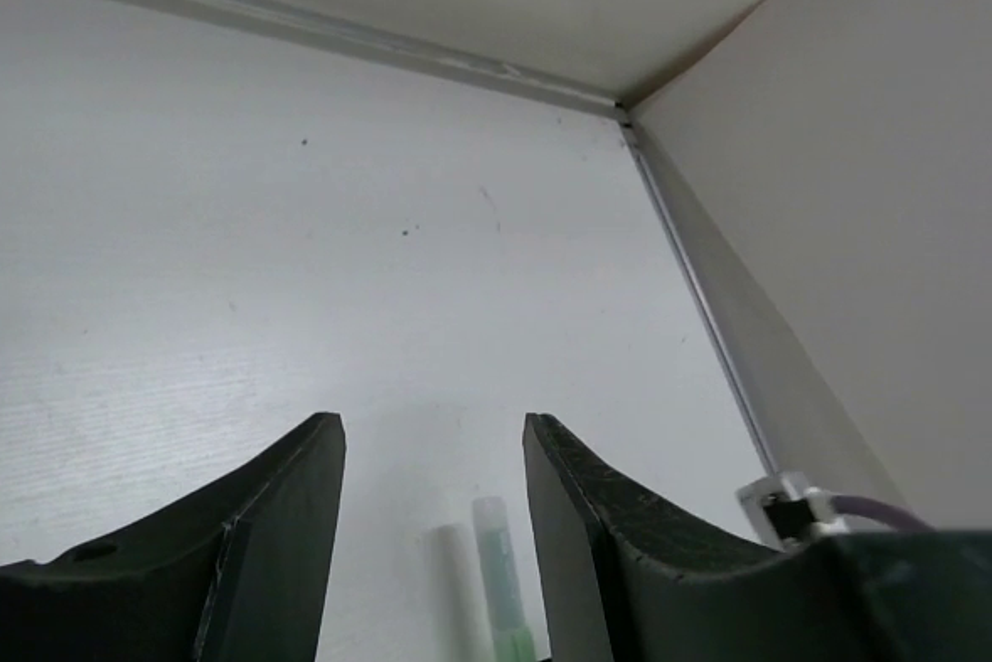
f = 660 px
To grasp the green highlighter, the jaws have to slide right.
